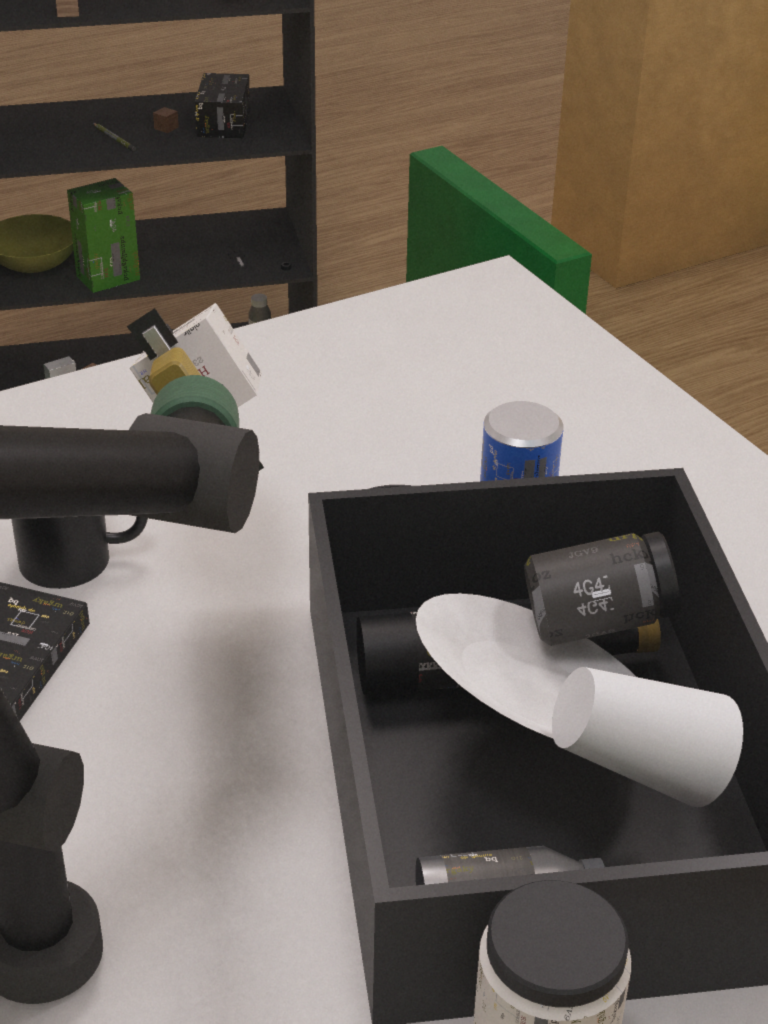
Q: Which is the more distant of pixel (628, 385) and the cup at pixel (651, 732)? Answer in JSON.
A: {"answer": "pixel (628, 385)"}
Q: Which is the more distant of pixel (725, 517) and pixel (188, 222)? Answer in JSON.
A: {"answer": "pixel (188, 222)"}
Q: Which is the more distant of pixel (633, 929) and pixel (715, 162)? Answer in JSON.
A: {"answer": "pixel (715, 162)"}
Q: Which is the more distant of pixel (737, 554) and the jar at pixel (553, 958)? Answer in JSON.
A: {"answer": "pixel (737, 554)"}
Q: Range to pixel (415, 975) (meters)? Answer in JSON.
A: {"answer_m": 0.97}
